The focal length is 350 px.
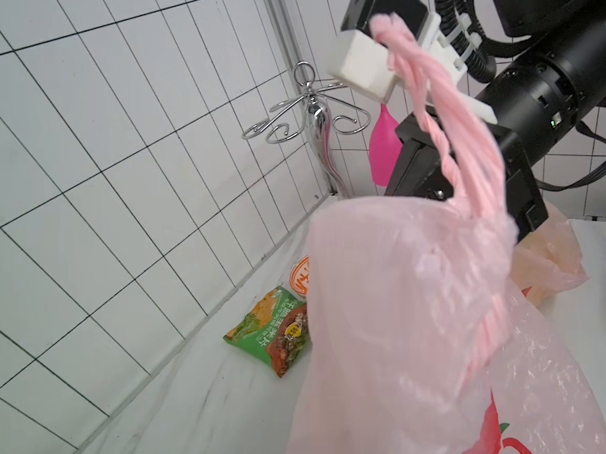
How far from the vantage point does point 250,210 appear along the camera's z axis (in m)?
0.832

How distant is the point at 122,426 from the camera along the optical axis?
1.875ft

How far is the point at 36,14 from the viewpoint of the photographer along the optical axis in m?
0.553

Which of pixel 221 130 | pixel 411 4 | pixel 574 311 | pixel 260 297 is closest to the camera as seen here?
pixel 411 4

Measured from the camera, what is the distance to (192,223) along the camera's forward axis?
738 mm

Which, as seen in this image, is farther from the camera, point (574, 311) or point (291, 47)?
point (291, 47)

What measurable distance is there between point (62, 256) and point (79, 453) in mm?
266

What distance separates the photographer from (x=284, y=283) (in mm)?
695

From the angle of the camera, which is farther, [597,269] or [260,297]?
[260,297]

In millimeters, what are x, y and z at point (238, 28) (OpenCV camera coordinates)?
(-116, -371, 764)

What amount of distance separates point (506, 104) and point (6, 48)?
1.990 feet

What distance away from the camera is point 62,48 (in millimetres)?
576

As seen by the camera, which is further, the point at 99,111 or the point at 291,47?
the point at 291,47

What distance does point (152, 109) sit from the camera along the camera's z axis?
666mm

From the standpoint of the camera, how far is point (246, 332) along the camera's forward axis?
0.603m

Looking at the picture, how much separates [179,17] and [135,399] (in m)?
0.597

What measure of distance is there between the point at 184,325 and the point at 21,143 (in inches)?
14.41

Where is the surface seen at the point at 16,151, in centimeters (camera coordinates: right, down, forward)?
(-36.0, -8.9, 55.6)

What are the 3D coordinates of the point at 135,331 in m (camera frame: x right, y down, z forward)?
(-0.281, 0.175, 0.684)

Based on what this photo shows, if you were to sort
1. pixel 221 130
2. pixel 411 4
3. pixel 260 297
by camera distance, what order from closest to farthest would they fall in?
pixel 411 4 < pixel 260 297 < pixel 221 130

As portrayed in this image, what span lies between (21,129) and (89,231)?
0.149 metres

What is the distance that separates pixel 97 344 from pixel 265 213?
1.276 feet

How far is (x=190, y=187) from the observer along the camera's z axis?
0.729 meters
